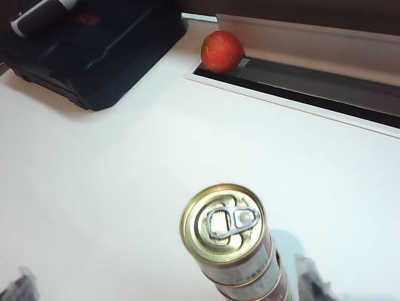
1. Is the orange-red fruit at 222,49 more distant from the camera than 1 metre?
no
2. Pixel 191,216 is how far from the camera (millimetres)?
about 224 millimetres
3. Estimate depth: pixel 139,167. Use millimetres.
about 526 millimetres
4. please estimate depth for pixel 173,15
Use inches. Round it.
about 26 inches
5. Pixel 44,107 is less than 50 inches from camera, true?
yes
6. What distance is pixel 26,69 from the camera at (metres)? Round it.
about 0.74 metres
